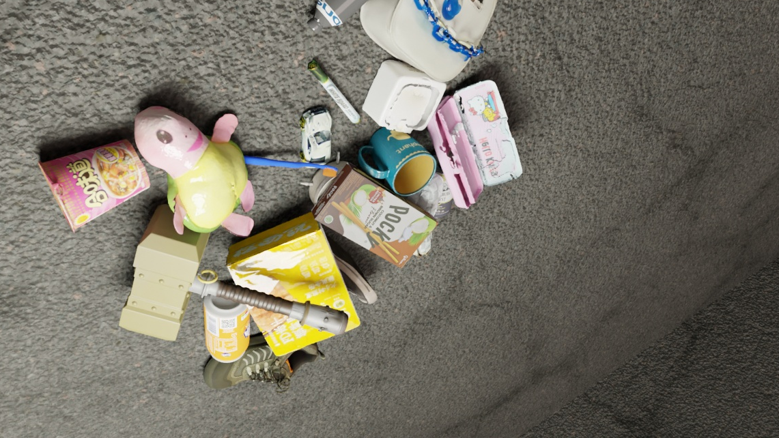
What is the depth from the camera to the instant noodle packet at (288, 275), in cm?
105.6
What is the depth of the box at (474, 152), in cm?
109.5
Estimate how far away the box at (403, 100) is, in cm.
98.5
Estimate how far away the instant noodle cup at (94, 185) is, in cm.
79.9
